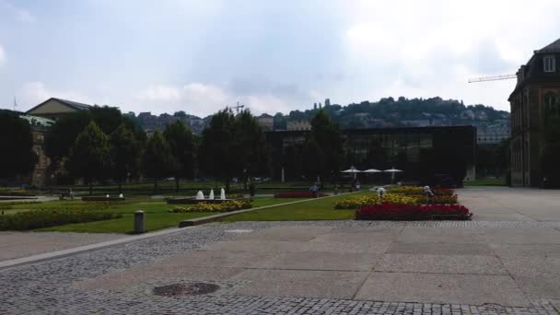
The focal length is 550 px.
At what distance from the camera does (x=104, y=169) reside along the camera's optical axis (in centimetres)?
6581

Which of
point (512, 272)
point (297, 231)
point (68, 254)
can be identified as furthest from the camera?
point (297, 231)

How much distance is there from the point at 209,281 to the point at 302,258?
3.11 metres

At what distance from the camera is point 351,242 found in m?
15.5

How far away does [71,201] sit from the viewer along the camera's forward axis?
47.1 m

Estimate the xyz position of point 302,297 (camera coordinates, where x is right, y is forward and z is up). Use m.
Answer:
(0.36, 8.81, -2.24)

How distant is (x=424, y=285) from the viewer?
373 inches

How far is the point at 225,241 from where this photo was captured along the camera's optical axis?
16312 millimetres

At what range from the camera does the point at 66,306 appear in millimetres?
8578

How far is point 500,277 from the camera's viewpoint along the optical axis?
1004 cm

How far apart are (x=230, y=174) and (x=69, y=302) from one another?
55.8m

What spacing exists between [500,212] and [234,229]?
13.6 metres

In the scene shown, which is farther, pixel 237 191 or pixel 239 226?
pixel 237 191

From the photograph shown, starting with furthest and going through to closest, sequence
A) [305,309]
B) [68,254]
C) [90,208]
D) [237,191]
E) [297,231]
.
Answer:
[237,191], [90,208], [297,231], [68,254], [305,309]

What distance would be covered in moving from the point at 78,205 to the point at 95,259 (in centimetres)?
2504

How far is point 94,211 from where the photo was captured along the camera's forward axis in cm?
3012

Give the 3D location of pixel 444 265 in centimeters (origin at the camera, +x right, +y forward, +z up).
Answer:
(339, 1143, -223)

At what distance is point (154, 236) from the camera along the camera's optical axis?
718 inches

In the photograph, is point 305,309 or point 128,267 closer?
point 305,309

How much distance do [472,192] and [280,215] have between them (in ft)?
120

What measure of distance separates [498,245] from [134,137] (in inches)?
2654

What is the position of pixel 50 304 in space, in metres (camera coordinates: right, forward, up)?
(-3.62, 8.72, -2.31)

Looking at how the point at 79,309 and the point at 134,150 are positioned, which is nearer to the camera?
the point at 79,309
